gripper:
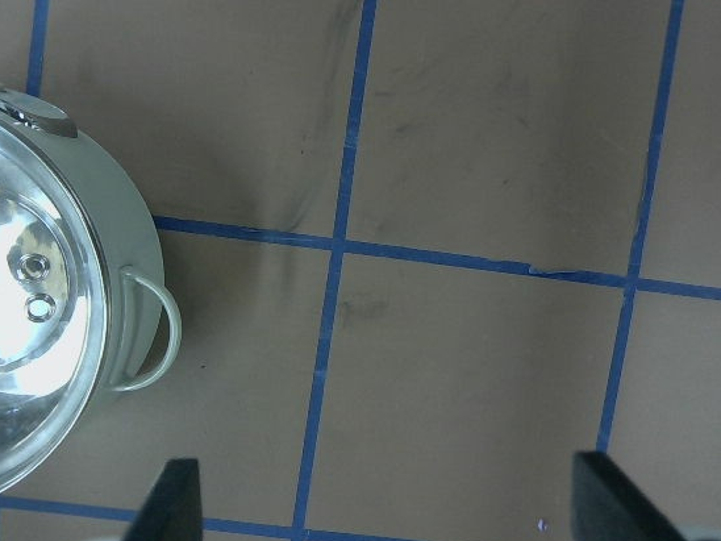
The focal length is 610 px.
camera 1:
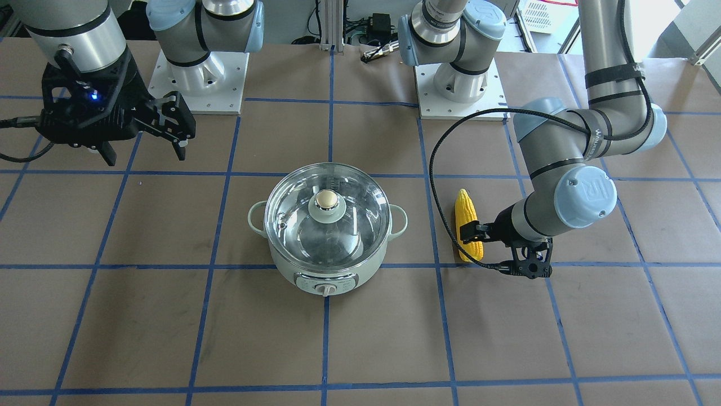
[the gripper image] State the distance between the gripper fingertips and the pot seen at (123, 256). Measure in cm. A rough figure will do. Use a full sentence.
The straight-line distance between the gripper tips and the pot seen at (123, 256) is 25 centimeters.
